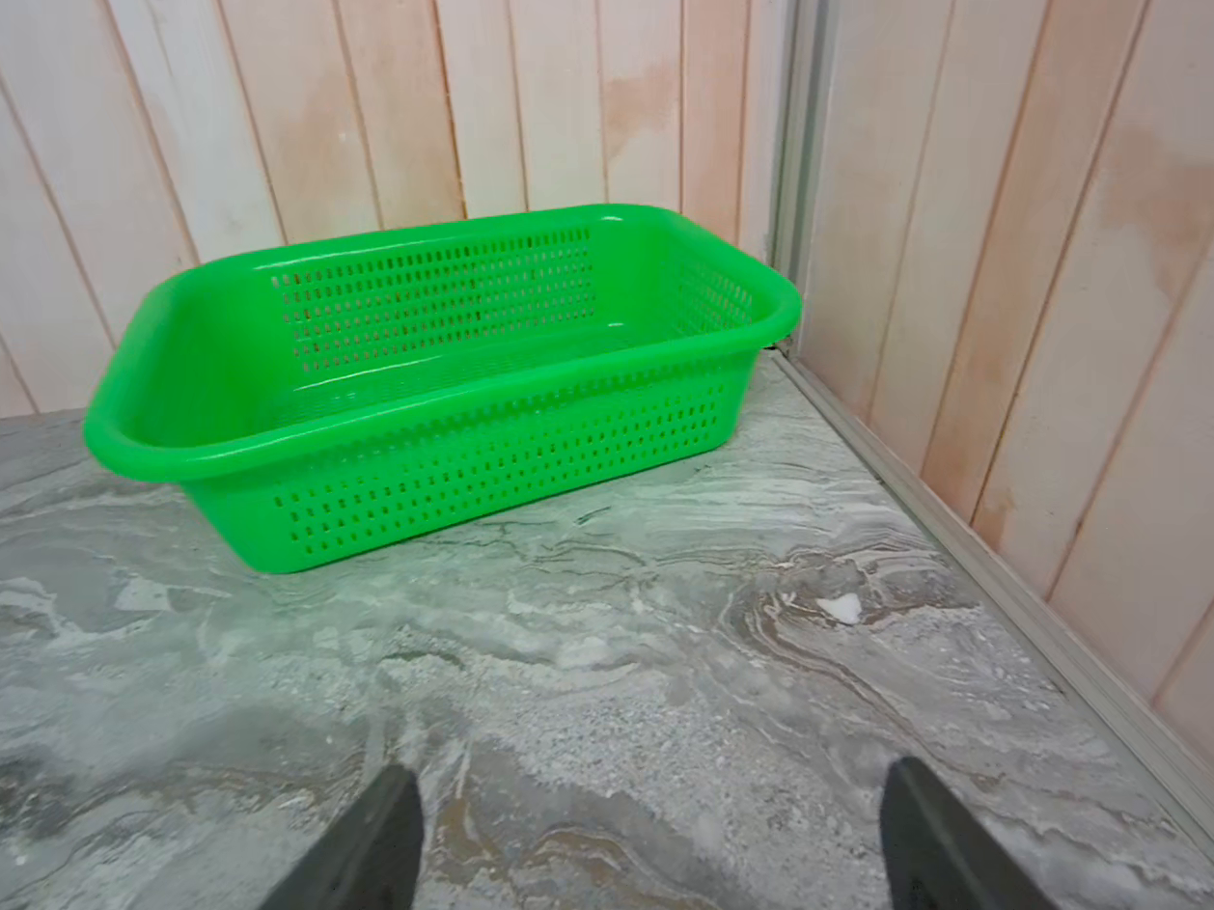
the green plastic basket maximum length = 35.8 centimeters.
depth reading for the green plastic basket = 49.7 centimeters.
